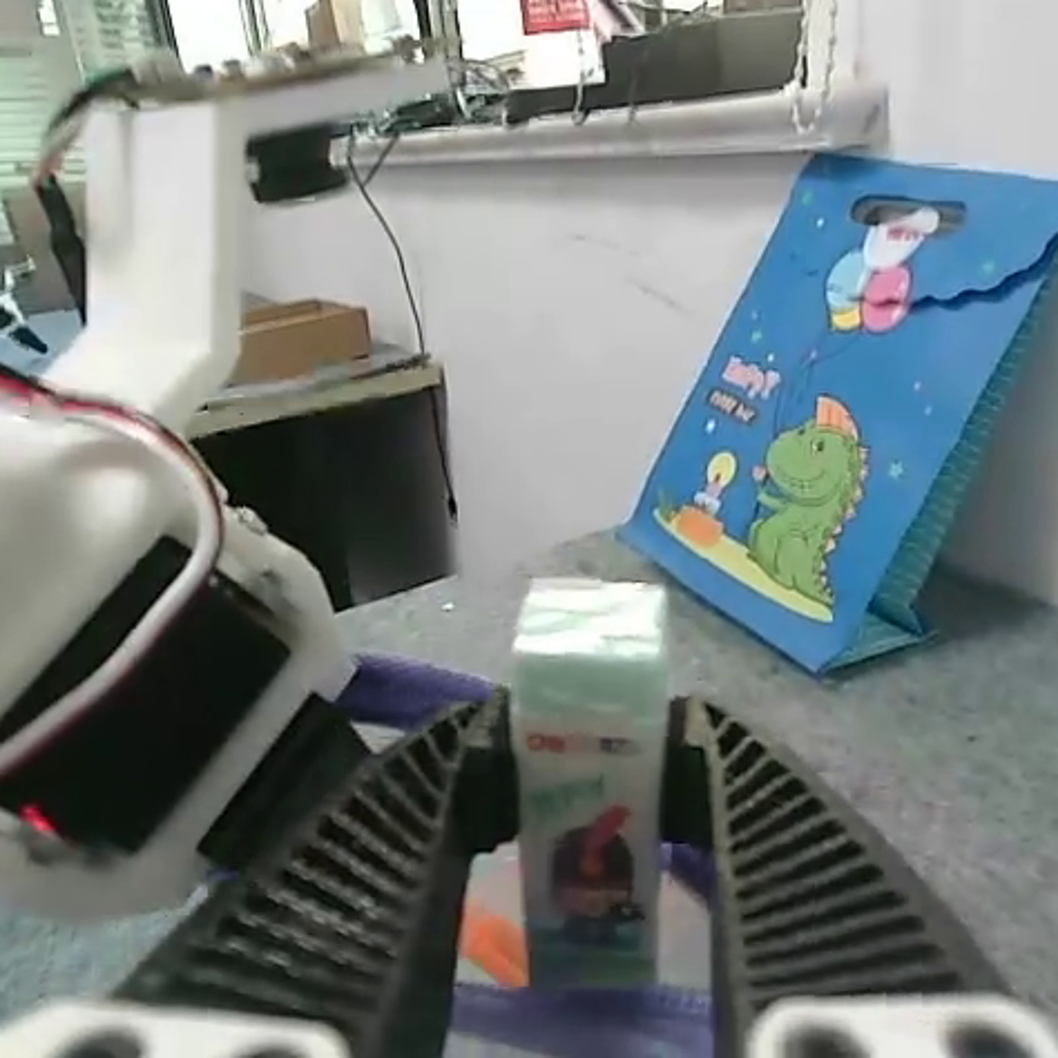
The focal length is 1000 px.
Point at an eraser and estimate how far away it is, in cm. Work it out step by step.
Position in the image: (590, 771)
Edge pixels: (518, 783), (661, 783)
Span in pixels = 661 − 518 = 143 px
Real span ≈ 1.7 cm
Depth = focal length × real span / span in pixels = 1000 × 1.7 / 143 = 11.9 cm
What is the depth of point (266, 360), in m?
1.165
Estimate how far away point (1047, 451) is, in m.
0.527
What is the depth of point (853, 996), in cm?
7.8
